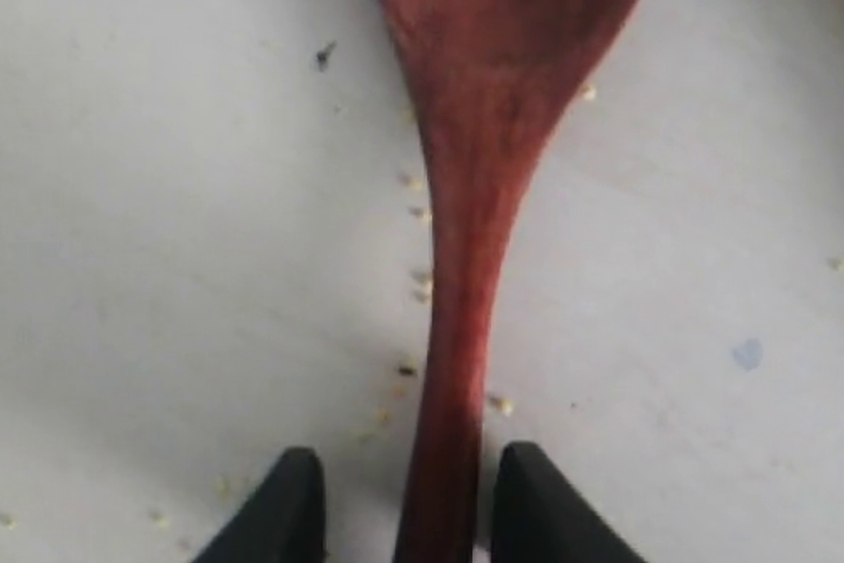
If I want the fingers aimed exactly at the spoon seen at (474, 254), how do I shift them without going forward, in cm? A rough figure will do. Just the number. Positive means right and down.
=> 1, -4
Give the depth of the spoon seen at (474, 254) relative to the camera. (in cm) A rough figure will do. Just the number.
=> 11
